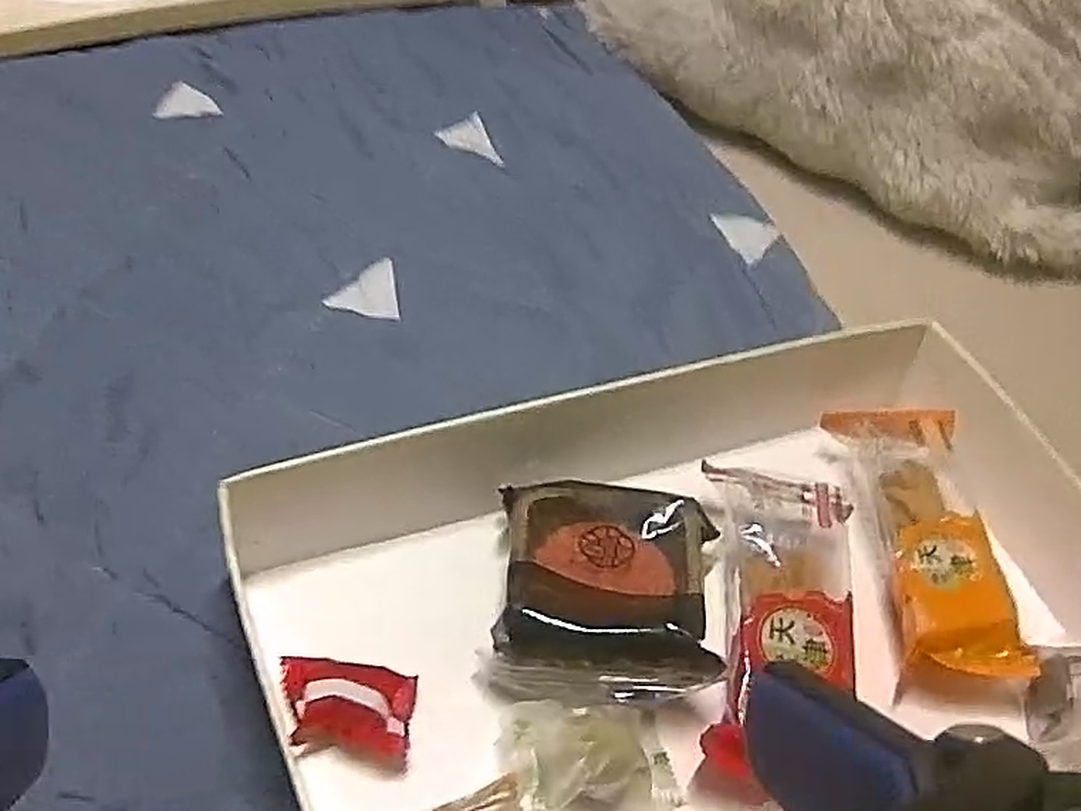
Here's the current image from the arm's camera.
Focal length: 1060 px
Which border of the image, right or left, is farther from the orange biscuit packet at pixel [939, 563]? left
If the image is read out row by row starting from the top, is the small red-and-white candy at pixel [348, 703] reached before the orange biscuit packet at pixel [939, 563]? no
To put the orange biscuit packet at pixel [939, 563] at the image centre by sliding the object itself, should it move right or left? left
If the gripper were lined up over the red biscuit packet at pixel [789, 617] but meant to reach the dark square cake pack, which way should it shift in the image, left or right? left
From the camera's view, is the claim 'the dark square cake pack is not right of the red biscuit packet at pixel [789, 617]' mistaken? no
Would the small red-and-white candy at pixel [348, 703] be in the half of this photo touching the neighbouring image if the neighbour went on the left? yes
